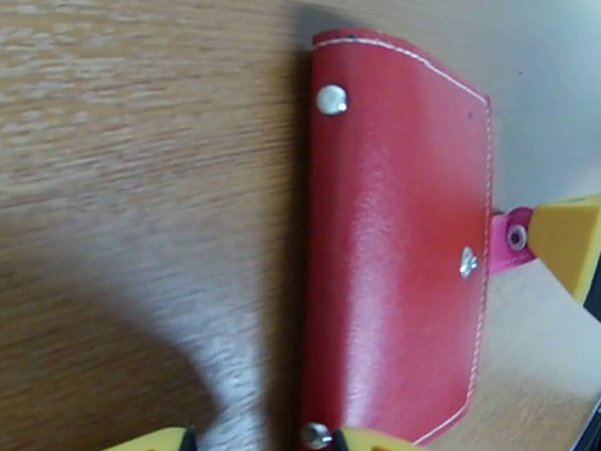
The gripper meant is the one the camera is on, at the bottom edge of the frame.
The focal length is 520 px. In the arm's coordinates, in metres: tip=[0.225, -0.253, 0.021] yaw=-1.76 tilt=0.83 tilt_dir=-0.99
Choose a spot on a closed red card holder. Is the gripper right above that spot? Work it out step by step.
Closed red card holder: pixel (390, 256)
Spot straight below the gripper: (239, 417)
Gap right in the image ~ 0.028 m
Gap up in the image ~ 0.035 m
Image right, in the arm's axes = (cos(yaw), sin(yaw)) = (cos(-1.76), sin(-1.76)) = (-0.188, -0.982)
Image up, in the arm's axes = (-sin(yaw), cos(yaw)) = (0.982, -0.188)
Move = gap right * image right + gap up * image up = 0.028 * (-0.188, -0.982) + 0.035 * (0.982, -0.188) = (0.029, -0.034) m
New position = tip + move = (0.225, -0.253) + (0.029, -0.034) = (0.254, -0.287) m
Distance to move = sqrt(0.029**2 + (-0.034)**2) = 0.045 m
Lined up (within 0.02 m)? 0.045 >= 0.02, so no
